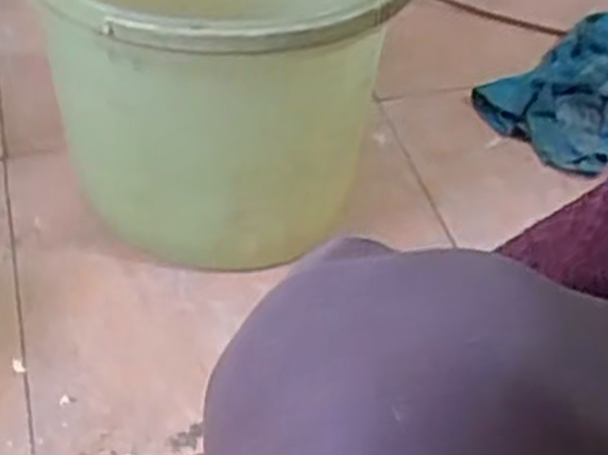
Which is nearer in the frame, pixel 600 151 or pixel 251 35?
pixel 251 35

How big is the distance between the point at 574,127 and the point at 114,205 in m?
0.46

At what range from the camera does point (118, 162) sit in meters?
0.75

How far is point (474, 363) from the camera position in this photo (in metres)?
0.21

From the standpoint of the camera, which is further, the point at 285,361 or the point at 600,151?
the point at 600,151

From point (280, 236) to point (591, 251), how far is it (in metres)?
0.49

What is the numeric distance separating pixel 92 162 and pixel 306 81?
8.13 inches

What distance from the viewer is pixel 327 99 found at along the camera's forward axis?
2.406 ft

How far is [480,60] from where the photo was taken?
1096 millimetres

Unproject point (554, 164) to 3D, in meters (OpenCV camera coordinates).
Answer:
(0.237, -0.057, 0.945)

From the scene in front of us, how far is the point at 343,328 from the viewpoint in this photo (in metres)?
0.23

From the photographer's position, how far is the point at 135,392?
707mm

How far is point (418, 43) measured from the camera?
3.450ft

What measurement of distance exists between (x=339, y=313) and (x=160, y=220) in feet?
1.85

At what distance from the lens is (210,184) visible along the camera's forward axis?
74.0cm

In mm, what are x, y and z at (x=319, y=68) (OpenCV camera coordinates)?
(8, -113, 681)

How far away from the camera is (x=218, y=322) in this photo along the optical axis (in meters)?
0.78

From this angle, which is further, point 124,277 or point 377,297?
point 124,277

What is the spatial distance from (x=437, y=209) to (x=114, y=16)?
1.210 ft

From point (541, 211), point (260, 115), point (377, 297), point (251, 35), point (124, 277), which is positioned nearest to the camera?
point (377, 297)

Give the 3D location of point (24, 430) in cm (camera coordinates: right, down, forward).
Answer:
(-22.0, 15.9, 67.4)

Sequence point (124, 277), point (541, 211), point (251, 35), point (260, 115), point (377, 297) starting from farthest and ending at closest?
point (541, 211) → point (124, 277) → point (260, 115) → point (251, 35) → point (377, 297)

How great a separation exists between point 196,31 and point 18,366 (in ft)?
1.03
